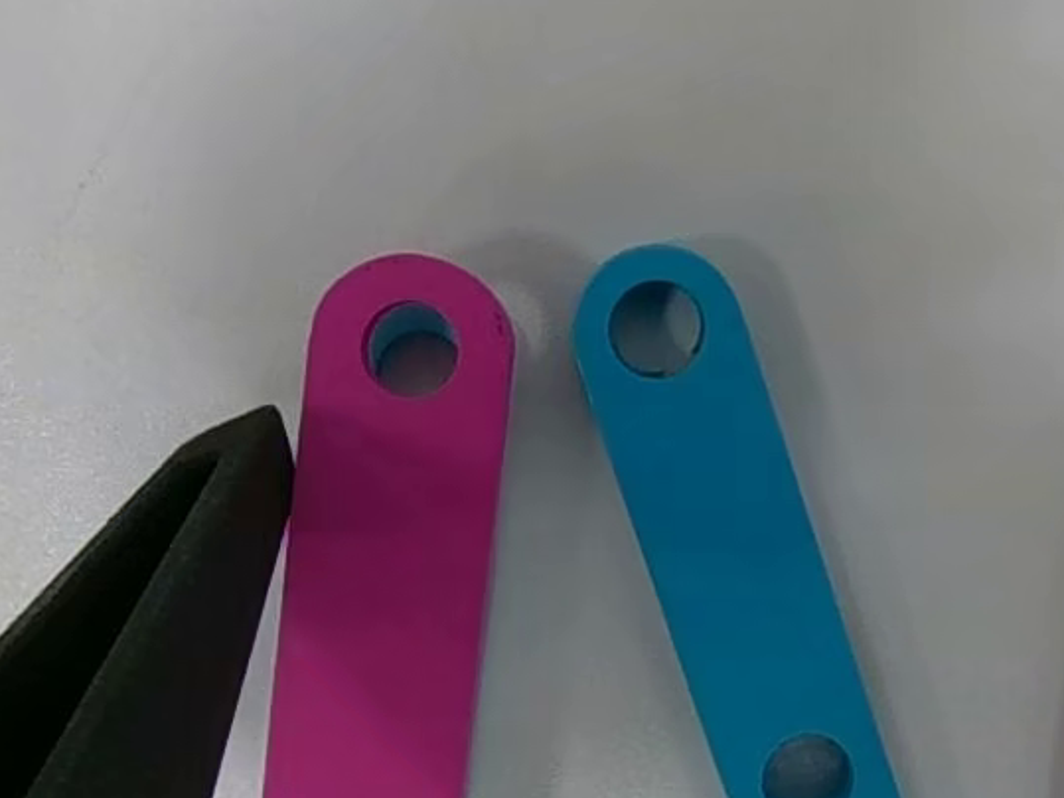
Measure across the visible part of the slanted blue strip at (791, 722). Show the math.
Actual size ≈ 1.8 cm
Edge pixels: (710, 749), (867, 697)
Apparent size = √((867 - 710)² + (749 - 697)²) = 165 px
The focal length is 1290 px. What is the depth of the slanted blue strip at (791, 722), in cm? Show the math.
Depth = focal length · actual size / apparent size = 1290 · 1.8 / 165 = 14.1 cm
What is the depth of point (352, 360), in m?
0.13
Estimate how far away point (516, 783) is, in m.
0.14
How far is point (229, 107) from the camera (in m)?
0.13
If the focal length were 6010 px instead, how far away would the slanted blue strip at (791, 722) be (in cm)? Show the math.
Depth = focal length · actual size / apparent size = 6010 · 1.8 / 165 = 65.6 cm
